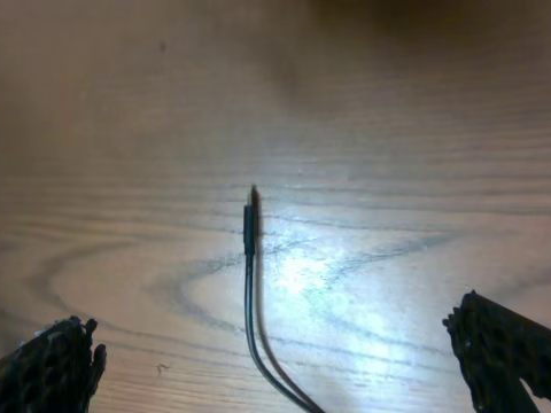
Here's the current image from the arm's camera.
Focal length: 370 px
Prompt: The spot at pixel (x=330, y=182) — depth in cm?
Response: The spot at pixel (x=330, y=182) is at a depth of 21.2 cm.

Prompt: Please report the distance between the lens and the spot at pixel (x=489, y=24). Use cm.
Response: The camera sees the spot at pixel (x=489, y=24) at a depth of 17.8 cm.

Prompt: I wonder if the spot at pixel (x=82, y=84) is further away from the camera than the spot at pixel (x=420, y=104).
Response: Yes

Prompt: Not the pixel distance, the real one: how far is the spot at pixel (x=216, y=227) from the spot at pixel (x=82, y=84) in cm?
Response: The spot at pixel (x=216, y=227) and the spot at pixel (x=82, y=84) are 12.3 cm apart.

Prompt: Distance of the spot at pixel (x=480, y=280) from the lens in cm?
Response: The distance from the camera to the spot at pixel (x=480, y=280) is 20.9 cm.

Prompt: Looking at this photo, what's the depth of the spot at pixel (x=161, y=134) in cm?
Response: From the viewpoint of this photo, the spot at pixel (x=161, y=134) is 22.5 cm away.

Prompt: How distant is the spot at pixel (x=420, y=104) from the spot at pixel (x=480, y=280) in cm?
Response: As the crow flies, the spot at pixel (x=480, y=280) to the spot at pixel (x=420, y=104) is 10.2 cm.

